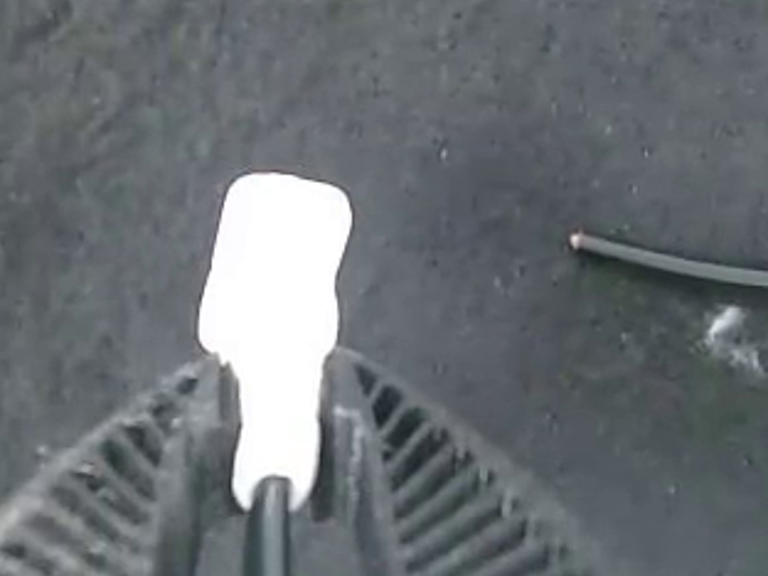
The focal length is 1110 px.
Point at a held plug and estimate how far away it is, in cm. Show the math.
Location: (272, 272)
Edge pixels: (197, 330), (334, 347)
Size in the image = sqrt((334 - 197)^2 + (347 - 330)^2) = 138 px
True size: about 1.7 cm
Depth = focal length * true size / size in the image = 1110 * 1.7 / 138 = 13.7 cm
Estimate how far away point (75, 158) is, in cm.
18.0
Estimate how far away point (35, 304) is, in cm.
17.9
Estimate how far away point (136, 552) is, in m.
0.096
